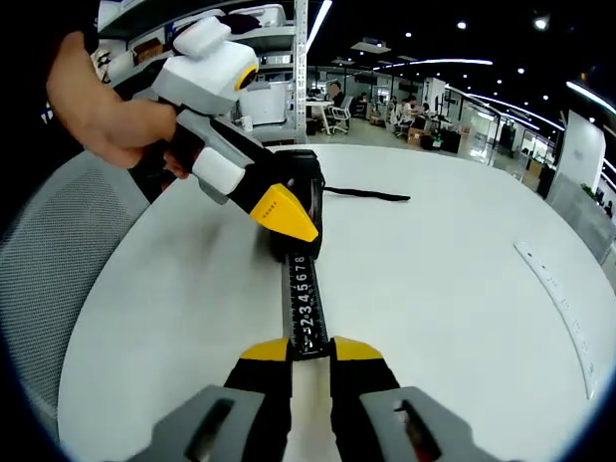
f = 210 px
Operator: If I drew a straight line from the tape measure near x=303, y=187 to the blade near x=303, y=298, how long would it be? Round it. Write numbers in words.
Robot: Eight centimetres
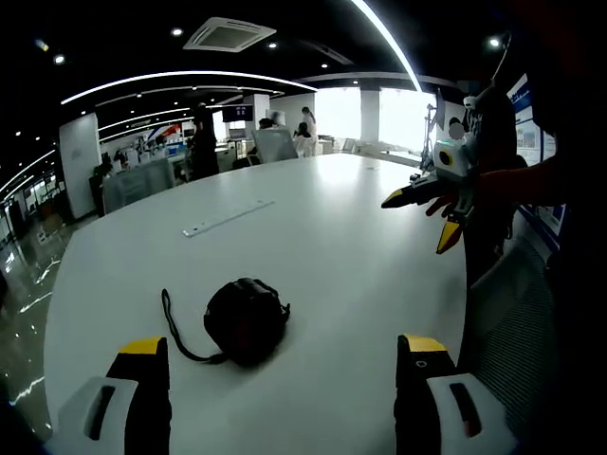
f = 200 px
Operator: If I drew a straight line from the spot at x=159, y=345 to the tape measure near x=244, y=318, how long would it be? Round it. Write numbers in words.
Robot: Ten centimetres
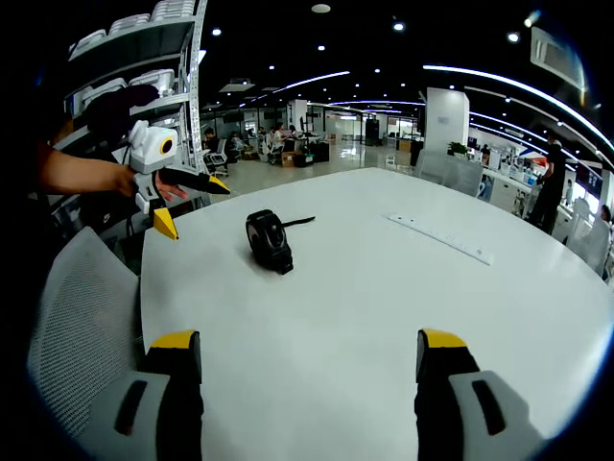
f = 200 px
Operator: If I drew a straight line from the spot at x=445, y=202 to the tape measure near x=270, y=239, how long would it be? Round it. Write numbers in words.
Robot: Sixty-seven centimetres
